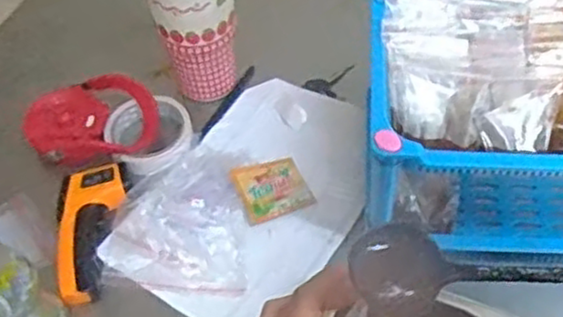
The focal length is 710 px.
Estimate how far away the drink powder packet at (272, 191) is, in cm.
77.8
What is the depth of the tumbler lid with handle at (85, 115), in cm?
81.3
